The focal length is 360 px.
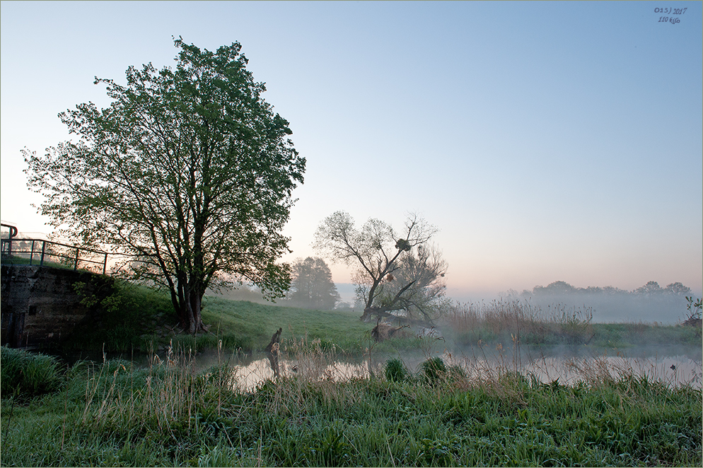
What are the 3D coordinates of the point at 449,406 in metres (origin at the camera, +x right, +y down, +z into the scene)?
(1.38, 2.42, 5.09)

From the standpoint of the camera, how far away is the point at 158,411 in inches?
176

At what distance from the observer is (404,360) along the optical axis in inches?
504

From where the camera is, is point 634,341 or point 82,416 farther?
point 634,341

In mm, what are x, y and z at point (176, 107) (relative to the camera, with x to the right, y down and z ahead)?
(-6634, -4785, 13695)

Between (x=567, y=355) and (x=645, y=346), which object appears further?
(x=645, y=346)

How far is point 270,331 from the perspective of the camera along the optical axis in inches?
696

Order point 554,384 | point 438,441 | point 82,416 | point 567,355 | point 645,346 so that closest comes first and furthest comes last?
point 438,441 → point 82,416 → point 554,384 → point 567,355 → point 645,346

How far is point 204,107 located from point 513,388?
14094mm

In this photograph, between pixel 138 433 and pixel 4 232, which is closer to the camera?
pixel 138 433

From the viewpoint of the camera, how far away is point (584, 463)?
3.62 metres

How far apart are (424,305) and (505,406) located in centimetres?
2184

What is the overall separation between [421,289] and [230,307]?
13814 millimetres

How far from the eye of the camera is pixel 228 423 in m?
4.63

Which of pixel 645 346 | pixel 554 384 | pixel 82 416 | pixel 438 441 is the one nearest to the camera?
pixel 438 441

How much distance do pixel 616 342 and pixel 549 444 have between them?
604 inches

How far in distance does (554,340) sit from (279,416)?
14.9 m

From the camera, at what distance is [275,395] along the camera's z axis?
5.12 metres

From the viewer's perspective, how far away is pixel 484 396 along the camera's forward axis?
537 cm

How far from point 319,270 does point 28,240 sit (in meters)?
39.5

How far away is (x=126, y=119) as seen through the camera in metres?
13.7

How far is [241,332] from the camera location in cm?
1650

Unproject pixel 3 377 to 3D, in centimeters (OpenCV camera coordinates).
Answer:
(-660, 272, 685)
